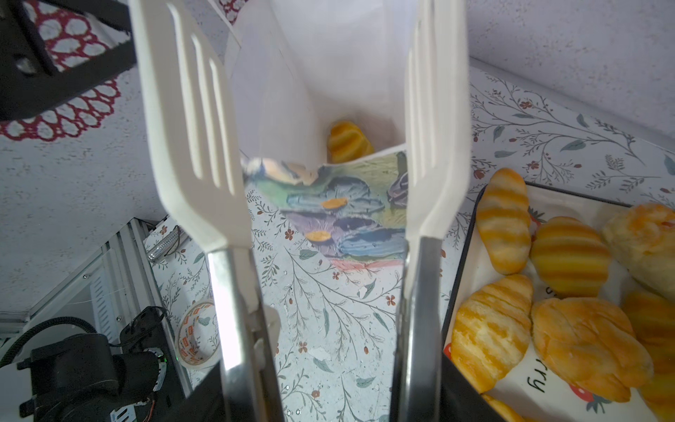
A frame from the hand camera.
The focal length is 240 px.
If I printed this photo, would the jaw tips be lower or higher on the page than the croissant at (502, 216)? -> The jaw tips are lower in the photo.
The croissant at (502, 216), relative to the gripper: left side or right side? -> Right.
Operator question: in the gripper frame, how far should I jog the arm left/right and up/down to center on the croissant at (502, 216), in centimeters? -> You'd move 21.4 centimeters to the right and 5.7 centimeters down.
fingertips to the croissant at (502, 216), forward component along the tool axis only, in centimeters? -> 19.4 centimeters more.
